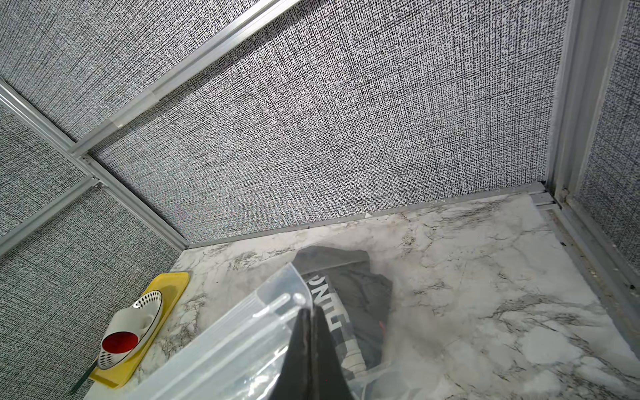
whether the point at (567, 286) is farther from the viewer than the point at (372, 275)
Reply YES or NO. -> NO
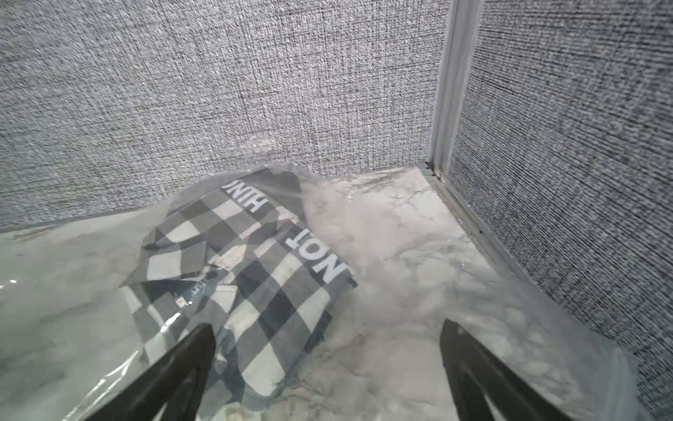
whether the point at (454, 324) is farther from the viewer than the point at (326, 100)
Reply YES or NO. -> NO
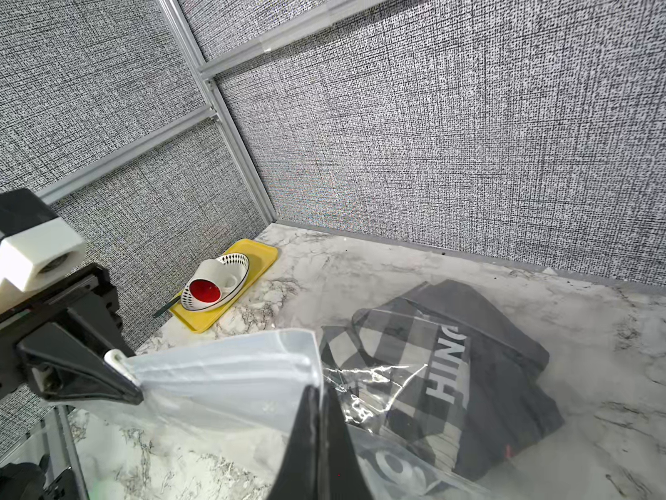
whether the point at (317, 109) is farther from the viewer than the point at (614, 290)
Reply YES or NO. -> YES
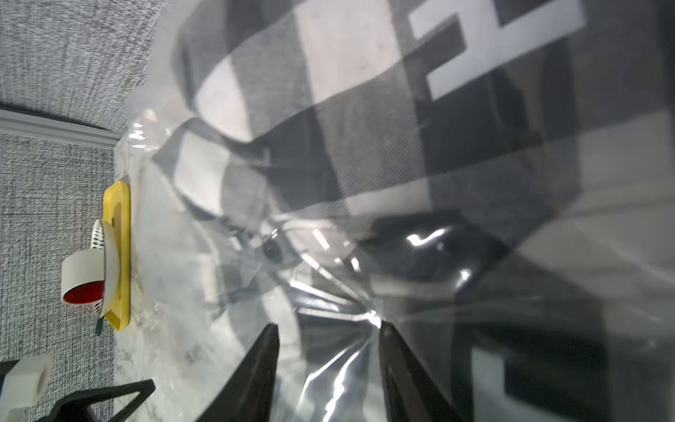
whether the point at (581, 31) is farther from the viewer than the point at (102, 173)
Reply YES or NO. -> NO
